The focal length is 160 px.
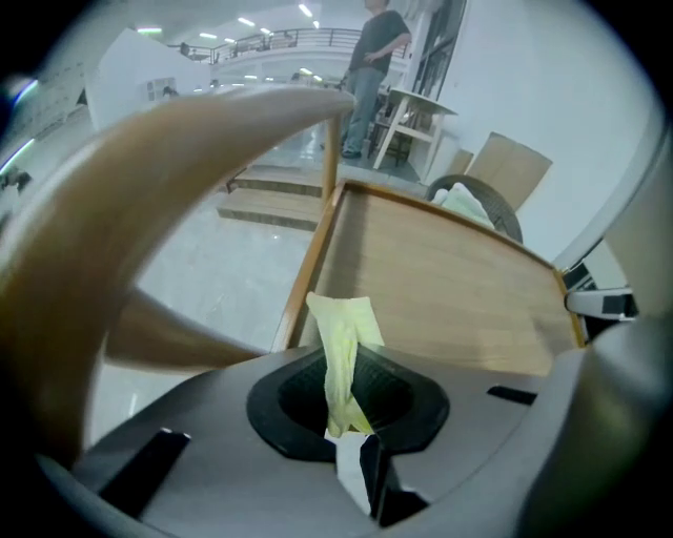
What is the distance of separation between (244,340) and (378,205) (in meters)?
0.827

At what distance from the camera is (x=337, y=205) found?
0.701ft

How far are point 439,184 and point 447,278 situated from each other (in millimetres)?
725

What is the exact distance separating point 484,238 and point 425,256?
0.181 meters

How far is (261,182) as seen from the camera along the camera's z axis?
3.958ft

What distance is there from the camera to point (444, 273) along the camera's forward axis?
0.185m

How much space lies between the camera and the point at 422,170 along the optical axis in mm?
1343

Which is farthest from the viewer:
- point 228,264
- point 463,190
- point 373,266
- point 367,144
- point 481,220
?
point 367,144

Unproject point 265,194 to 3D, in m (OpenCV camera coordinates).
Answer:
(-0.628, -0.607, 1.201)

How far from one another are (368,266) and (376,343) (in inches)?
3.33

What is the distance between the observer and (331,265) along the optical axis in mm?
168

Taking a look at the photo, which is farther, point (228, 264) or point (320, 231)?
point (228, 264)

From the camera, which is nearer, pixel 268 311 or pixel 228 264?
pixel 268 311

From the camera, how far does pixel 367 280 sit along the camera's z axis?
16.4 centimetres

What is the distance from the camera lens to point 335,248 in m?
0.181

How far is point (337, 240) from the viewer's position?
0.614 feet

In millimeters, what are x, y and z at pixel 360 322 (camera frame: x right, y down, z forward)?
(15, 42, 117)
